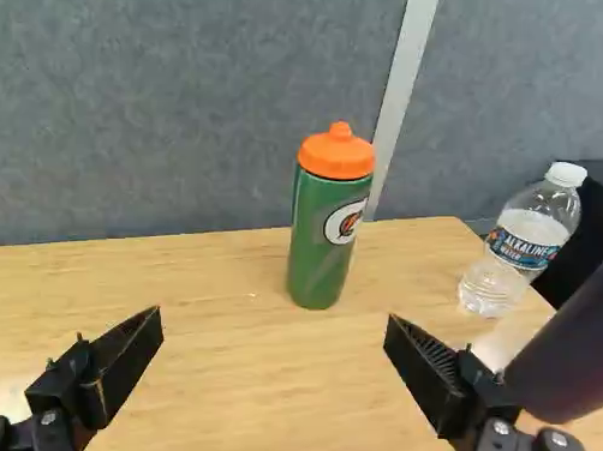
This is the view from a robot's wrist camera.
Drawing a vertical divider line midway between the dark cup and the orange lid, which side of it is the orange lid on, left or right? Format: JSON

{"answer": "left"}

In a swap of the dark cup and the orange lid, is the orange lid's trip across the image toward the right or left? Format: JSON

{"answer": "right"}

